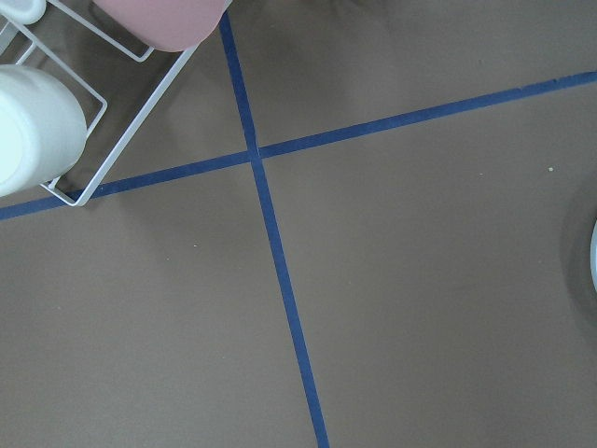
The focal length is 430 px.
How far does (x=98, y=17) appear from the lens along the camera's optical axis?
0.363m

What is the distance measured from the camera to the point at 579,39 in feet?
1.236

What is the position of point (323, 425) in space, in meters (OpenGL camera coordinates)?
(0.022, -0.176, -0.384)

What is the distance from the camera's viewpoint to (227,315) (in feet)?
1.242

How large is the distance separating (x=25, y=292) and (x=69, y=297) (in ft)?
0.124

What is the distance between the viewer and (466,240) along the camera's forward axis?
381mm

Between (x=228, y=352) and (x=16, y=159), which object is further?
(x=228, y=352)

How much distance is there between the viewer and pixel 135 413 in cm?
38.0

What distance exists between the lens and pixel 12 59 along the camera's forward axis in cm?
36.3

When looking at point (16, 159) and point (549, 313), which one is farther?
point (549, 313)

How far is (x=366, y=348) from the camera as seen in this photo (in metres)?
0.383

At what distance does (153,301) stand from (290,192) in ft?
0.499

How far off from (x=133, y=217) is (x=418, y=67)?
27.6 cm

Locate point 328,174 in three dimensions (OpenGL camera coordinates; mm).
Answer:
(26, 45, -375)

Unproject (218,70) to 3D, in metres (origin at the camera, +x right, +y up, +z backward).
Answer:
(-0.068, 0.133, -0.369)

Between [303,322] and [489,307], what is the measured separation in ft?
0.541

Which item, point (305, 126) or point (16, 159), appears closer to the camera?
point (16, 159)

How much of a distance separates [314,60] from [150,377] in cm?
30.9

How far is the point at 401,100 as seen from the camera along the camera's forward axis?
0.374 meters

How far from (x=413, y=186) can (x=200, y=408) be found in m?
0.270

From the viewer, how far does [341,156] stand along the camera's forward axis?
37.5 cm
